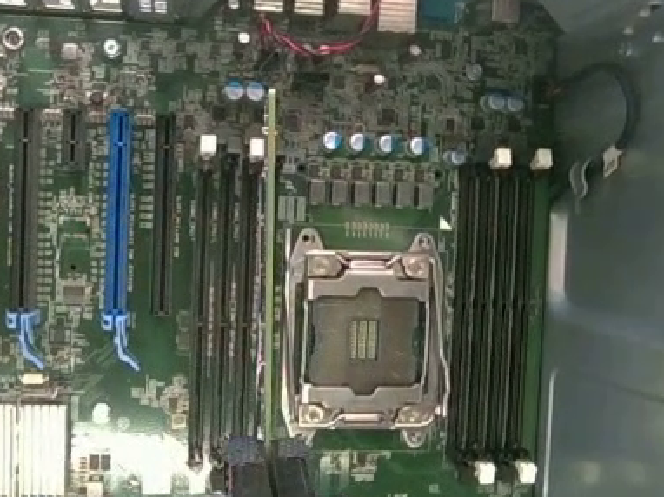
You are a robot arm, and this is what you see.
Operator: Before I do anything, I need to know how wide the CPU socket is. Give it in centimetres. Leave out the unit.
Robot: 8
Operator: Guess how far the CPU socket is from the lens. Give it in centimetres. Leave out the unit.
Robot: 32
Operator: What's the distance from my viewpoint to the motherboard, in centimetres? Leave out the unit.
Robot: 31
Operator: What distance is there between the motherboard at 155,245 and the CPU socket at 364,311, in centimetres? Leave out the unit.
Robot: 10
